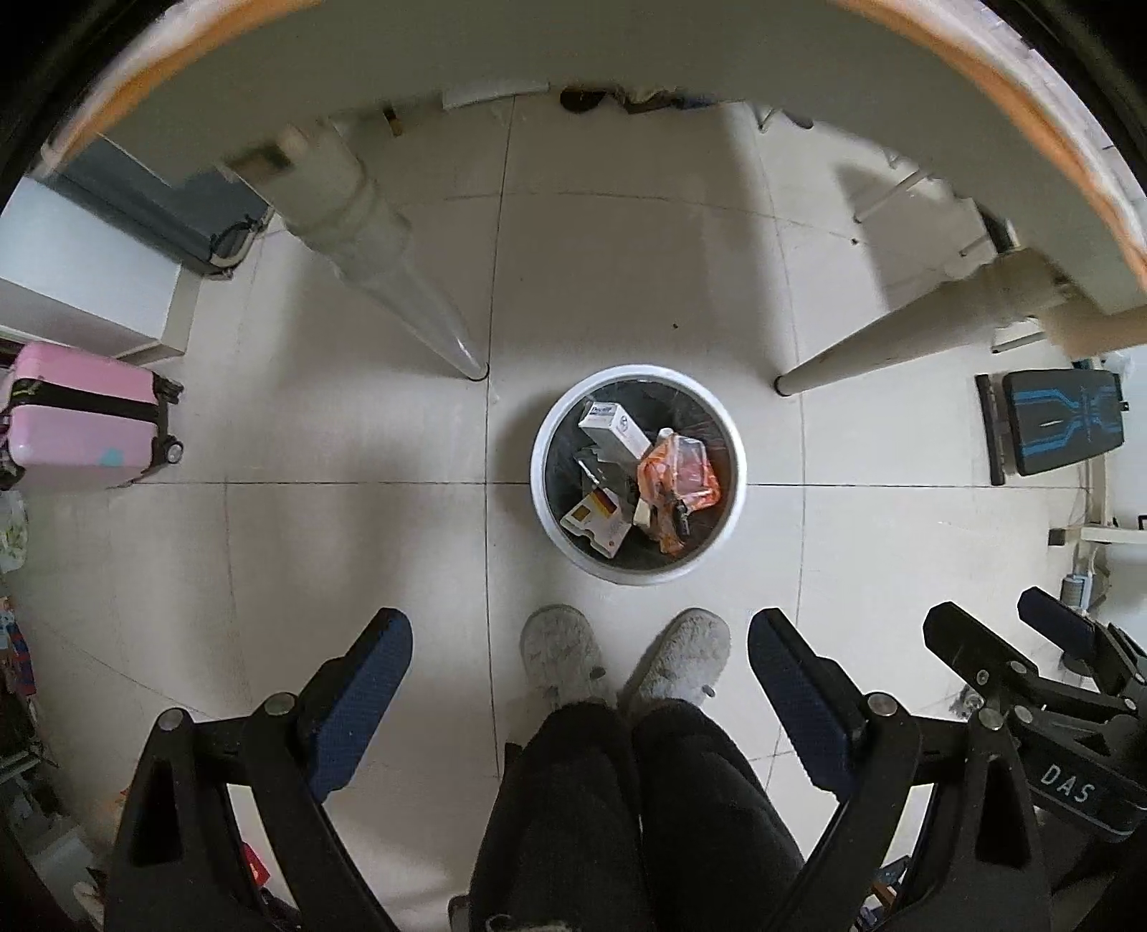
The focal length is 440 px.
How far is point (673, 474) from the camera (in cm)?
51.2
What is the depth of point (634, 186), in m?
0.738
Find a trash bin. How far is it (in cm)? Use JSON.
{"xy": [659, 396], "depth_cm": 51.6}
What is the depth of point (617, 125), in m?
0.738
